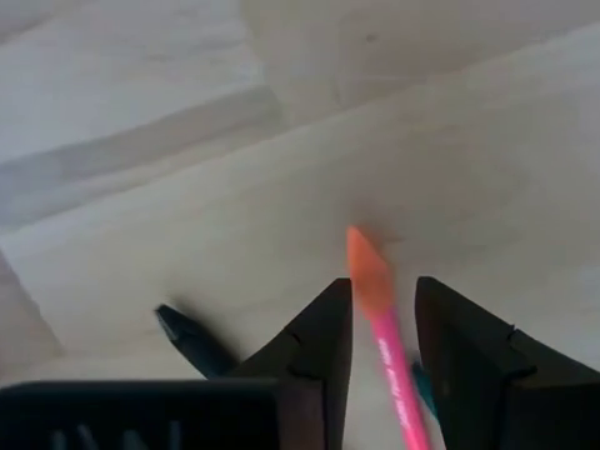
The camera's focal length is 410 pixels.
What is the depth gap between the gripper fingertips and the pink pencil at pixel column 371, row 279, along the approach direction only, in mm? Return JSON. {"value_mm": 15}
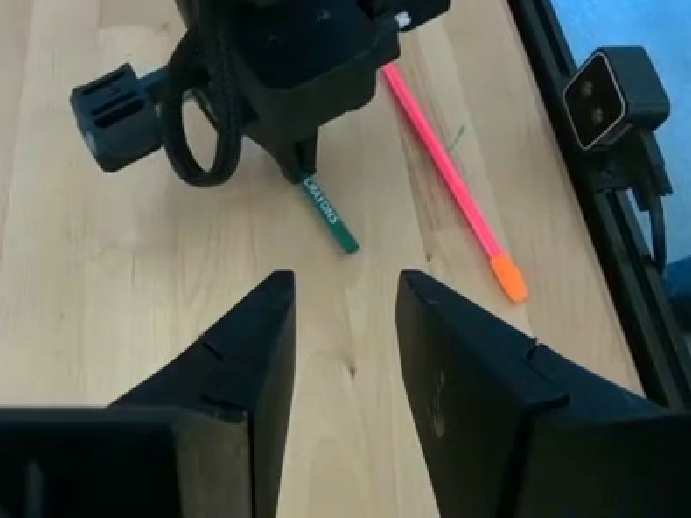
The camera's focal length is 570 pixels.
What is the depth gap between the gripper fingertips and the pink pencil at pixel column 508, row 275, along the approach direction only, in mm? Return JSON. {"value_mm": 181}
